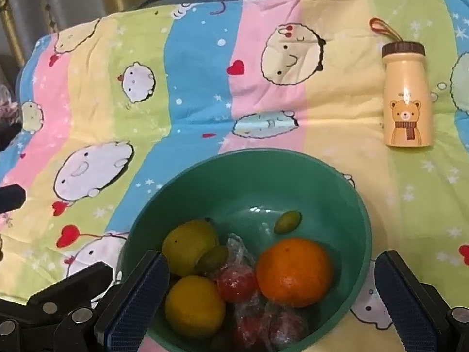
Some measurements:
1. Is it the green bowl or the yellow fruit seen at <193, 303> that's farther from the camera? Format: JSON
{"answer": "green bowl"}
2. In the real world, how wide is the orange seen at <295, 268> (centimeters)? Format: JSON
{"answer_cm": 6.4}
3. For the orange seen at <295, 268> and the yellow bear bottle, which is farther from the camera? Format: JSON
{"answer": "yellow bear bottle"}
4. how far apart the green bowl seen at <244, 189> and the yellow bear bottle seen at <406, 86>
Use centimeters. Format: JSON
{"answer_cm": 24.0}
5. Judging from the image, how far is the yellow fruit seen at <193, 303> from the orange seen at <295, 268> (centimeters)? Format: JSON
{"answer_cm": 8.9}
